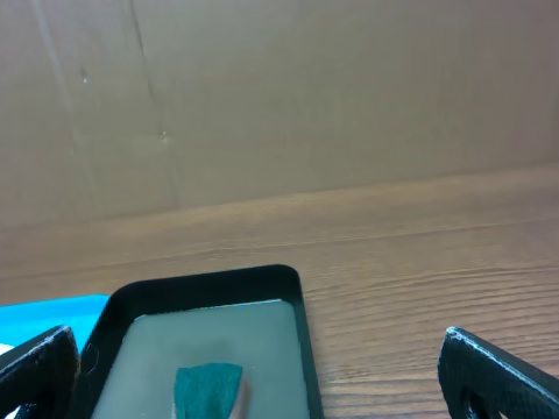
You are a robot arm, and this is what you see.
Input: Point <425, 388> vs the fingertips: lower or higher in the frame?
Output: lower
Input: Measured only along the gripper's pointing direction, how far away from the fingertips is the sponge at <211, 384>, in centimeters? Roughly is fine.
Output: around 12 cm
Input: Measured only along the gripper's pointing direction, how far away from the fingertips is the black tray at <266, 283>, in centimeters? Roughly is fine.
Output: around 24 cm
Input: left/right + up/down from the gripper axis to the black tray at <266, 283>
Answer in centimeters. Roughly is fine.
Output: 1 cm to the right / 15 cm down
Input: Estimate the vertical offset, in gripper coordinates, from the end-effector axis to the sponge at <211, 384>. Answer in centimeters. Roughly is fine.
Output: 15 cm down
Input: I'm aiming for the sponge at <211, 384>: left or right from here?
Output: left
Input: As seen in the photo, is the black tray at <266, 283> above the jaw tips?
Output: yes
